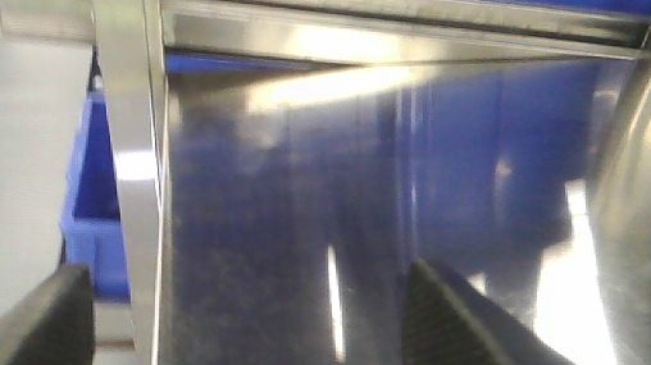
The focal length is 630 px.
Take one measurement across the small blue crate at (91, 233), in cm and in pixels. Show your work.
Physical size ≈ 28.8 cm
Opposite edges: (78, 130), (100, 297)
Apparent size = √((100 − 78)² + (297 − 130)²) = 168 px
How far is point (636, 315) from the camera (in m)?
0.418
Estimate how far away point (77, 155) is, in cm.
105.1
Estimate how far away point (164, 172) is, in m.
0.519
